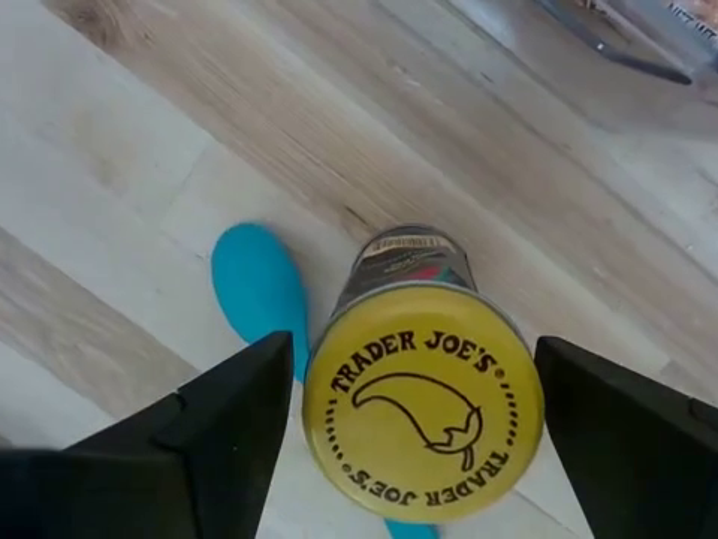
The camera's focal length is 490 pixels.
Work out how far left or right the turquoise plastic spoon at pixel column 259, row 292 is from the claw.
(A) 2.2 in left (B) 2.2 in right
A
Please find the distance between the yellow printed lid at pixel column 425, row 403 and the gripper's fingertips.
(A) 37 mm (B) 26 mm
B
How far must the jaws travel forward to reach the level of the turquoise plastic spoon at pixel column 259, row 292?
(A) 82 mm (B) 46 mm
A
